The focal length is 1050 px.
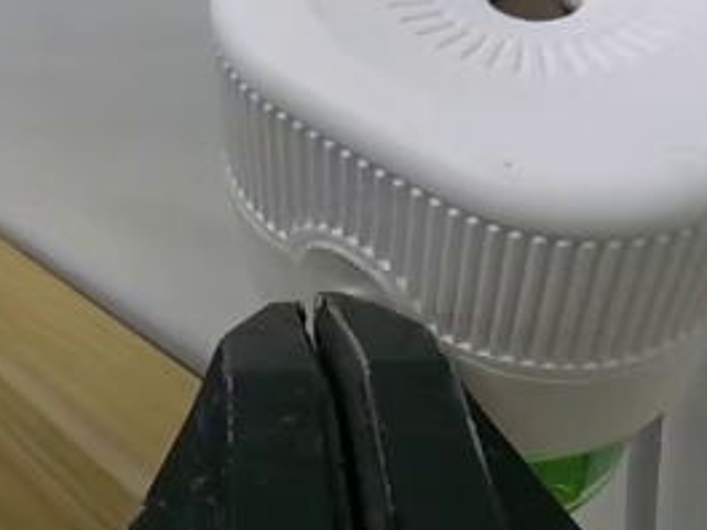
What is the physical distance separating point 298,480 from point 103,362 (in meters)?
0.39

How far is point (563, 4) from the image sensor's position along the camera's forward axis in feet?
0.35

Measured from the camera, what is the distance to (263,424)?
2.84 inches

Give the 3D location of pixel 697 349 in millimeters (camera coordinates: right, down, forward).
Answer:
(33, 8, 107)

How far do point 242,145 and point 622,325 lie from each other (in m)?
0.04

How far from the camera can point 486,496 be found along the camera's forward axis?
2.73 inches

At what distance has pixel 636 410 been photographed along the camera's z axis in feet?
0.35

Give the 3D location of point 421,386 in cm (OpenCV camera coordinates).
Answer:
(0.5, 0.9, 7.6)

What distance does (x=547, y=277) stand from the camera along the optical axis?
9.3 cm

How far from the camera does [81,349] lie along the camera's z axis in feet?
1.49

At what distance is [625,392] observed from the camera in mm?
103

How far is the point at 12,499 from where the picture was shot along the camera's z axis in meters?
0.40

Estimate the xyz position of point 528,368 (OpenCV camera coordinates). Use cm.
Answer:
(1.5, 0.9, 9.6)

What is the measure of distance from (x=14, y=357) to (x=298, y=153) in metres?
0.39

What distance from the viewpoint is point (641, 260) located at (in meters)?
0.09

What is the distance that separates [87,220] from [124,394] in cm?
10.7
